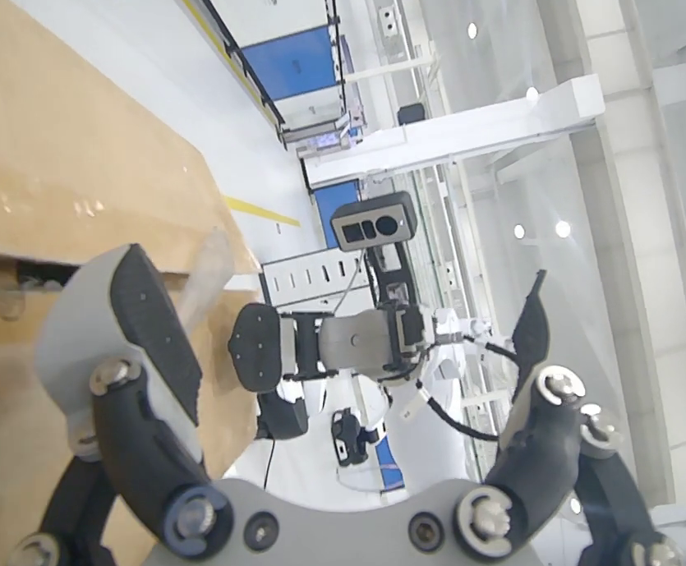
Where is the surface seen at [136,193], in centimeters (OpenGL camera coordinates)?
(-9.8, 4.3, -18.3)

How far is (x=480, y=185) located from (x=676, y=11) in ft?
11.165

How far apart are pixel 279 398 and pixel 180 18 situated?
8.498ft

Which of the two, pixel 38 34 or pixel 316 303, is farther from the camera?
pixel 316 303

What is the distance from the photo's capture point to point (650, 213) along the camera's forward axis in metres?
4.464

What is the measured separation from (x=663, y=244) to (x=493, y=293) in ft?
8.656

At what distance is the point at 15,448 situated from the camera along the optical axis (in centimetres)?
10.8

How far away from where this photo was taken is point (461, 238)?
6.829 metres

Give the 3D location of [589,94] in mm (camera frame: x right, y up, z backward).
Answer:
(2957, 2256, -4441)

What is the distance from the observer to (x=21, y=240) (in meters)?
0.104

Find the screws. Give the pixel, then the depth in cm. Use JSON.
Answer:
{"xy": [563, 388], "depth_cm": 8.2}

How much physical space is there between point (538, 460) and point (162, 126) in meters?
0.278

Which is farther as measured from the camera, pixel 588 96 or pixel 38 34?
pixel 588 96

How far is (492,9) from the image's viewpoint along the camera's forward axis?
5143 mm

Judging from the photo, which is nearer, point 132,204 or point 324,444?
point 132,204

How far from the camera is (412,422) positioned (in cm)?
35.6

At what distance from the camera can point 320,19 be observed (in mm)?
3379

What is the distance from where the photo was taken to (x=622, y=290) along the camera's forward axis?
16.484 ft
